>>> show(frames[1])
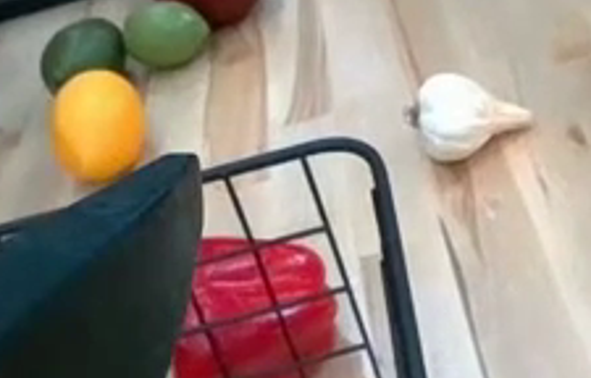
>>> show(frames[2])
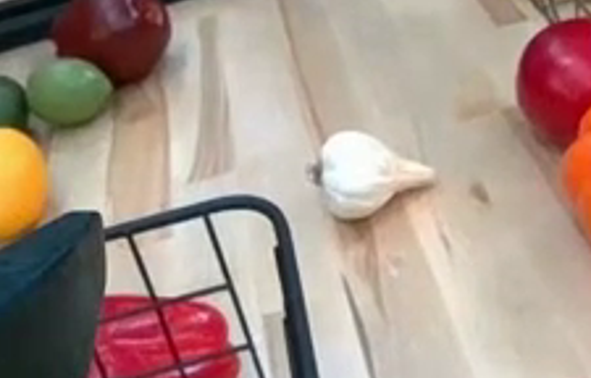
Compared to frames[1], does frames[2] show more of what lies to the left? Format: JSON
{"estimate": "no"}

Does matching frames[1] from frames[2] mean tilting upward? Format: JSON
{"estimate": "no"}

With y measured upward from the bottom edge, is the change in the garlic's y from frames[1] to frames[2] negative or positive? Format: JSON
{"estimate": "negative"}

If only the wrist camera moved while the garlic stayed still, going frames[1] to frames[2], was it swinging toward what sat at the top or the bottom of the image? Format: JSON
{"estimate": "the top"}

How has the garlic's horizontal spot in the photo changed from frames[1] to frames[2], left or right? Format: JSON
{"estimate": "left"}

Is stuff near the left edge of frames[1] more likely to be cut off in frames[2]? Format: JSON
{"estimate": "yes"}

